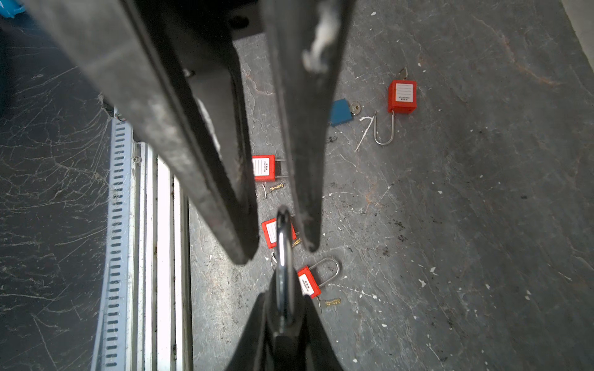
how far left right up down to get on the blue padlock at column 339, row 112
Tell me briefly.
It needs 0.097 metres to the right and 0.033 metres up.
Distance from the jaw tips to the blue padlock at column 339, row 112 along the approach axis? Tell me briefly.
0.305 metres from the fingertips.
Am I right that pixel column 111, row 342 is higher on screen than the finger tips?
No.
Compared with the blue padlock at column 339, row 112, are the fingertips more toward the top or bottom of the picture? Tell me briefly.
The fingertips are closer to the bottom edge than the blue padlock at column 339, row 112.
